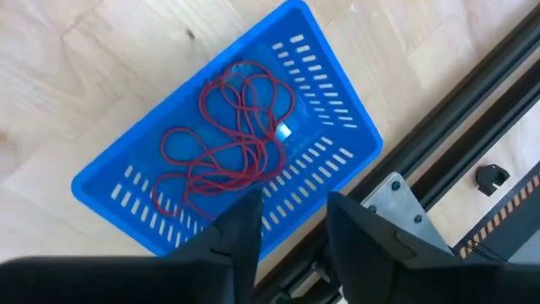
Is the gap between the fingertips and the blue basket near x=229, y=170 smaller than 0.16 metres?
(a) Yes
(b) No

(a)

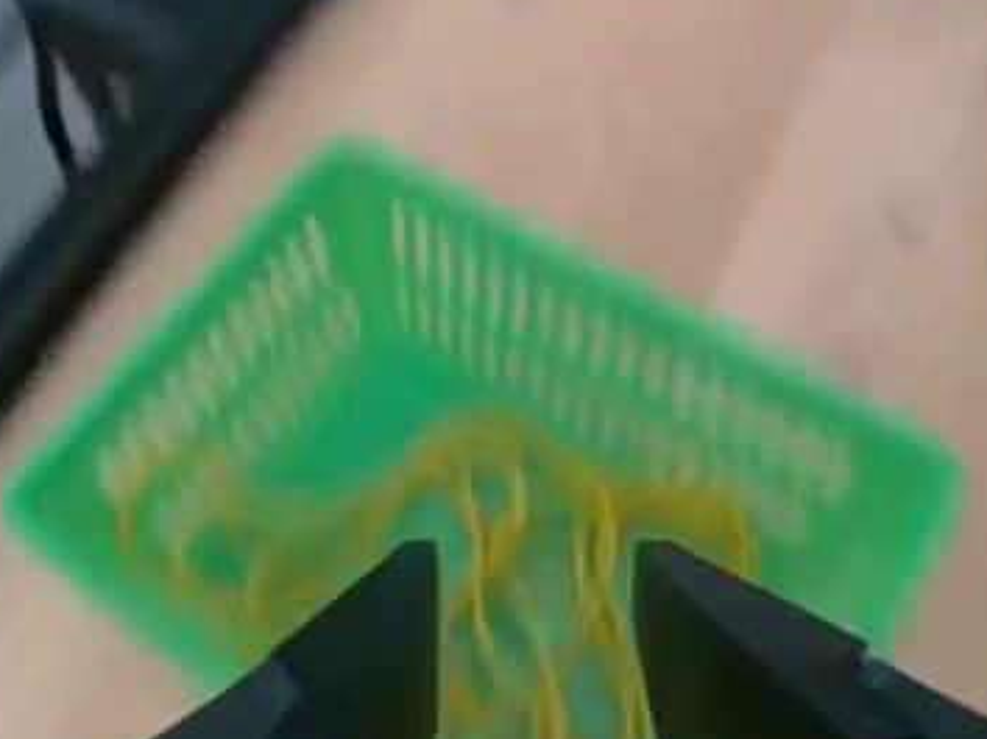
Is the gap between the fingertips and the green basket near x=478, y=520 smaller than 0.08 metres?
(a) No
(b) Yes

(a)

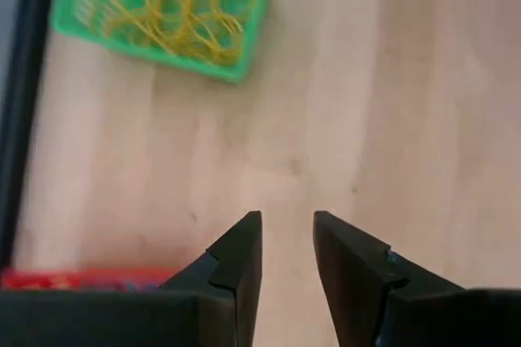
Is the gap between the fingertips and the red basket near x=84, y=279 smaller than 0.3 metres?
(a) Yes
(b) No

(a)

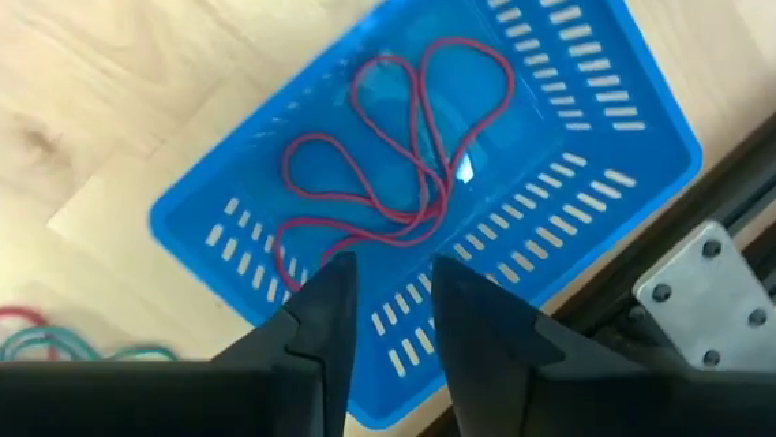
Is the gap between the fingertips and the blue basket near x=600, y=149 smaller than 0.05 metres?
(a) No
(b) Yes

(a)

